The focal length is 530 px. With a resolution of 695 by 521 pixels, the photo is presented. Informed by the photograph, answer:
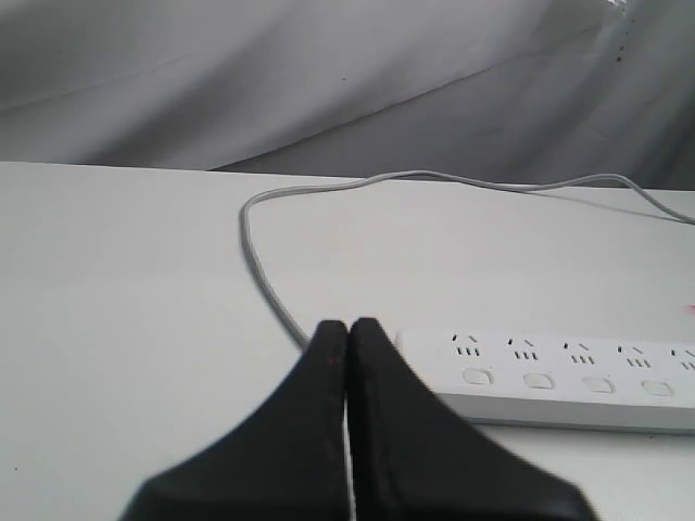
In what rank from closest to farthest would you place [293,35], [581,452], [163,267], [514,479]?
[514,479] < [581,452] < [163,267] < [293,35]

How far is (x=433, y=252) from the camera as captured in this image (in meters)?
0.548

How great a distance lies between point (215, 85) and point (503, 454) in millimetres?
872

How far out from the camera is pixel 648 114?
3.455 feet

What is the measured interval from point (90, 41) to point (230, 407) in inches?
26.24

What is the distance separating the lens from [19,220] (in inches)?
21.40

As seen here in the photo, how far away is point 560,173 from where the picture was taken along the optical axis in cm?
109.0

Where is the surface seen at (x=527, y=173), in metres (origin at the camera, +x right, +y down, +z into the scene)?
(0.364, -0.127, 1.077)

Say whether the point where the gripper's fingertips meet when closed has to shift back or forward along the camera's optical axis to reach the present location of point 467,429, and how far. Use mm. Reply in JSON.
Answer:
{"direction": "back", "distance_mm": 46}

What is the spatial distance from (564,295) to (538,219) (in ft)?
0.519

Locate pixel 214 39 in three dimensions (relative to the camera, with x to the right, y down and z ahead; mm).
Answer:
(-201, -302, 825)

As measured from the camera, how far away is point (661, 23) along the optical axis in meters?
0.963

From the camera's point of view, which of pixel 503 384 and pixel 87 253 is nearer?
pixel 503 384

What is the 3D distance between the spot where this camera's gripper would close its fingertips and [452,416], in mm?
47

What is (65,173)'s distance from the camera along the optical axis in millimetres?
649

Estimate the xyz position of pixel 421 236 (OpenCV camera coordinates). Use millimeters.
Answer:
(82, 0, 576)

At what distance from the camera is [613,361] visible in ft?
1.220

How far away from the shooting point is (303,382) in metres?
0.086

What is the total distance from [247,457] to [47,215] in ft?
1.897

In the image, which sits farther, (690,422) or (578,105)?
(578,105)

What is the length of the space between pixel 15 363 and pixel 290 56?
631 mm

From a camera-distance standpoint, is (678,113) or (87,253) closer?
(87,253)

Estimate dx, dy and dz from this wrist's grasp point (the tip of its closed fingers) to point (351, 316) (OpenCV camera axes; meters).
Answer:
(0.003, 0.035, 0.325)

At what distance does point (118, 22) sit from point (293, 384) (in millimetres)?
844

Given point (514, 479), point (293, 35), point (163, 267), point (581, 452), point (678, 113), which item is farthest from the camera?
point (678, 113)

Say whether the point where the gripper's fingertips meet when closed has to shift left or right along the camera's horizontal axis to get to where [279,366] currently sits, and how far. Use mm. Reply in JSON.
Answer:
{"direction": "left", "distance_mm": 50}

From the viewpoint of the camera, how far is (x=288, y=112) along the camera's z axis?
35.91 inches
